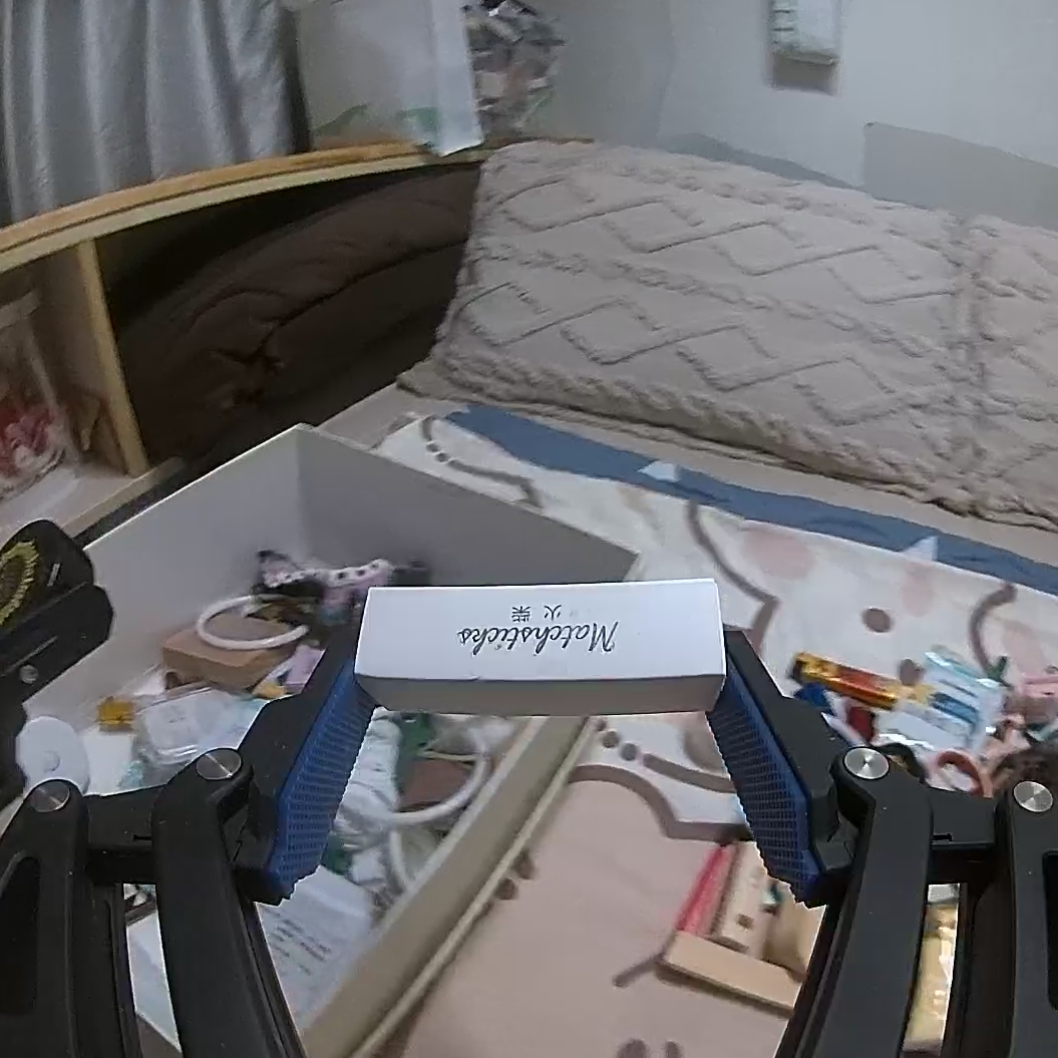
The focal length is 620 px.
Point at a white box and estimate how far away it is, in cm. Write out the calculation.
Pixel: (505, 650)
Edge pixels: (538, 584), (541, 713)
Size in the image = sqrt((541 - 538)^2 + (713 - 584)^2) = 129 px
Physical size: about 2.3 cm
Depth = focal length * physical size / size in the image = 620 * 2.3 / 129 = 11.1 cm
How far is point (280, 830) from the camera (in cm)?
6.4
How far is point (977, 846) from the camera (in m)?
0.056
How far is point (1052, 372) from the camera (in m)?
0.538
